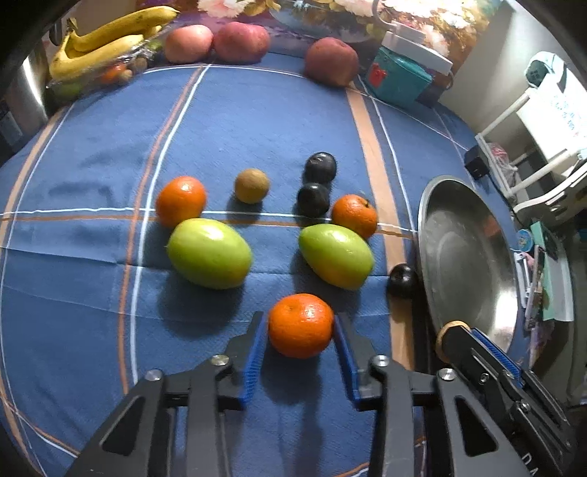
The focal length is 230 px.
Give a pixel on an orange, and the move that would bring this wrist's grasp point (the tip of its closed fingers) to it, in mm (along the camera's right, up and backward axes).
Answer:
(301, 325), offset (2, -1, 14)

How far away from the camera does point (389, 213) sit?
0.655ft

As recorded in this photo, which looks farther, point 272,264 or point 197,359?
point 272,264

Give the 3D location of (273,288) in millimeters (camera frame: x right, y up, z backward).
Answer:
(-16, -21, -151)

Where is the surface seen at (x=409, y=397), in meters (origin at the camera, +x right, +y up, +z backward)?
(0.036, -0.045, -0.056)

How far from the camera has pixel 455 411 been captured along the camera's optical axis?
4.7 centimetres

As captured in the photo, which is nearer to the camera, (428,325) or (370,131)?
(428,325)

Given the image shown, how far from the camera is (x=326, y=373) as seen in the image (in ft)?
0.472

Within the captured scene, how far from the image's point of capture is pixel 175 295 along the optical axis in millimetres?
131

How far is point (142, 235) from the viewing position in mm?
134

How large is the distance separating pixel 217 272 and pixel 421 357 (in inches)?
7.29

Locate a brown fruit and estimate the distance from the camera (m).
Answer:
[251,185], 0.146 m

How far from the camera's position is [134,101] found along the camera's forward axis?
0.159m

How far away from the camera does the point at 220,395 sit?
6.3 centimetres

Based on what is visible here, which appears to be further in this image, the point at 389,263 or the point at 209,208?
the point at 389,263

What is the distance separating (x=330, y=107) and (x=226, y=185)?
16.9 cm

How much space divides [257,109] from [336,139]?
0.089 meters

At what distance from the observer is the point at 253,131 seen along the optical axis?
0.184 metres

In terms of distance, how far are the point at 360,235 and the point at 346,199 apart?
2.8 cm
